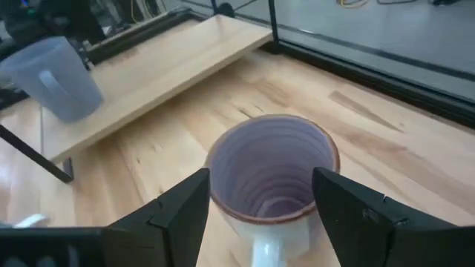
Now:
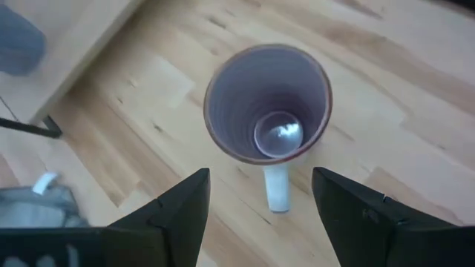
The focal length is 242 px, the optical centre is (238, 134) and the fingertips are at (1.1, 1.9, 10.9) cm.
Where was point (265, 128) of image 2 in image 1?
[270, 212]
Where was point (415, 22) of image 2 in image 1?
[436, 140]
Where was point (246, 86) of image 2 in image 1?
[256, 153]
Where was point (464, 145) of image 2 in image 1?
out of view
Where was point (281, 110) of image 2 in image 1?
[290, 196]
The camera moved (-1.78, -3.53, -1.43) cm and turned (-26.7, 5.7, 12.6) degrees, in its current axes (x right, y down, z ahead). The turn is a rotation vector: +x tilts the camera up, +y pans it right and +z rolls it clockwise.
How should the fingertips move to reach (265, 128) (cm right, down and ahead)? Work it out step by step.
In image 1: (270, 212)
Lens distortion: small
Without the rotation = (270, 212) rotated by (26.7, -5.7, -12.6) degrees = (248, 91)
Parallax in y = 91 − 128 = -37 px
Pixels from centre = 91 − 134 = -43 px
Depth = (focal length × move down − pixels from centre × move ahead) ÷ parallax = (242 × (-3.53) − (-43) × (-1.43)) ÷ (-37) = (-854.26 − 61.49) ÷ (-37) = -915.75 ÷ (-37) = 24.8 cm
Right of the camera = (x − centre x) × depth ÷ focal length = (265 − 238) × 24.8 ÷ 242 = 2.8 cm
Down from the camera = (y − centre y) × depth ÷ focal length = (128 − 134) × 24.8 ÷ 242 = -0.6 cm
From the fingertips = (right, down, depth) − fingertips = (2.8, -0.6, 24.8) − (1.1, 1.9, 10.9) = (1.7, -2.5, 13.9) cm
Would closing now pinch that exact spot? no
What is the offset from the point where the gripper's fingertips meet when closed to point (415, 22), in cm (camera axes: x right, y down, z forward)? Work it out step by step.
In image 1: (436, 140)
Lens distortion: small
Without the rotation = (436, 140) rotated by (26.7, -5.7, -12.6) degrees = (407, -22)
Parallax in y = -22 − 22 = -44 px
Pixels from centre = -22 − 134 = -156 px
Depth = (focal length × move down − pixels from centre × move ahead) ÷ parallax = (242 × (-3.53) − (-156) × (-1.43)) ÷ (-44) = (-854.26 − 223.08) ÷ (-44) = -1077.34 ÷ (-44) = 24.5 cm
Right of the camera ≈ 18.2 cm
Down from the camera ≈ -11.5 cm
From the fingertips = (right, down, depth) − fingertips = (18.2, -11.5, 24.5) − (1.1, 1.9, 10.9) = (17.1, -13.4, 13.6) cm
Would closing now pinch that exact spot? no
